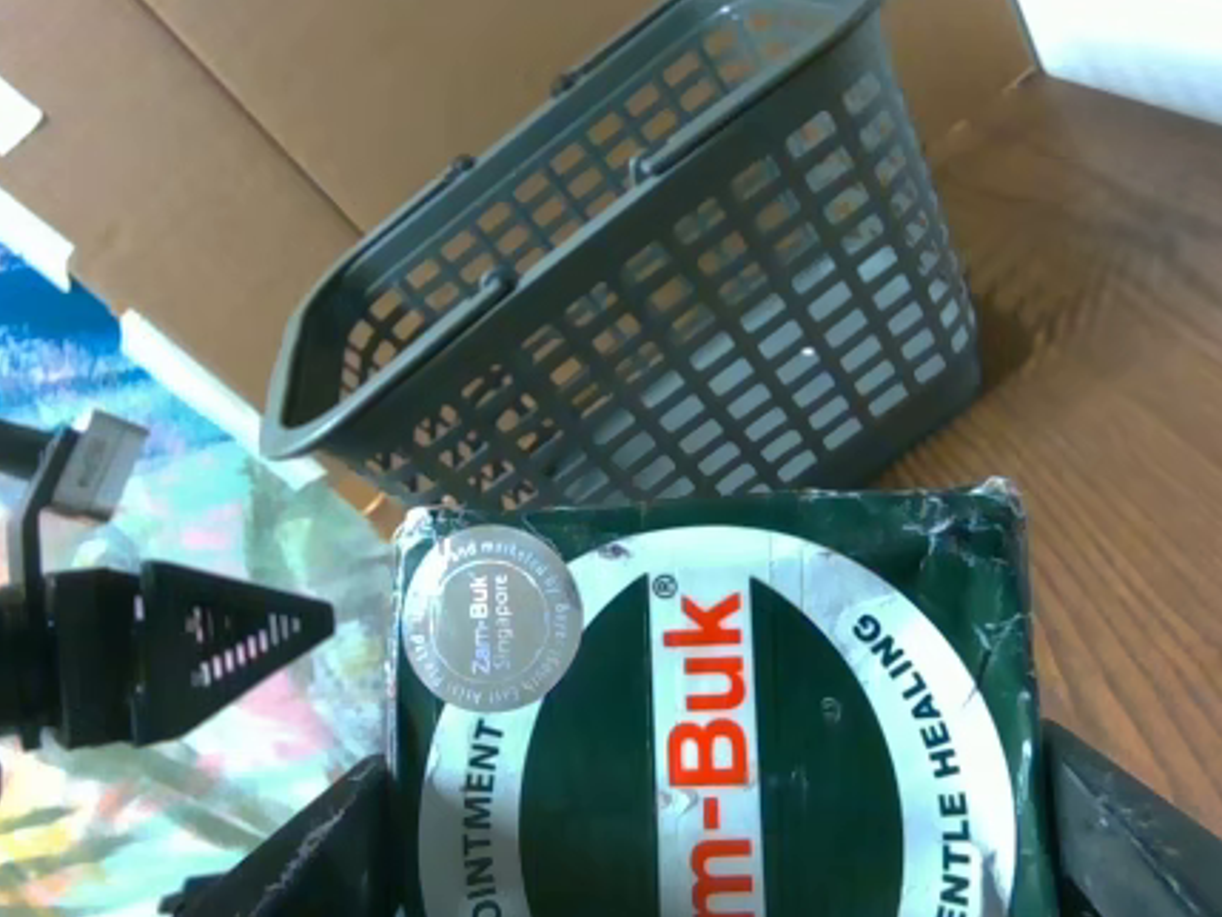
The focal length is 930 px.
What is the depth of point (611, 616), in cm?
8.7
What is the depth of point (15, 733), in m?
0.35
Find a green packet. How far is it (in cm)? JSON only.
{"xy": [719, 798], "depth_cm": 8.4}
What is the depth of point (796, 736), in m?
0.09
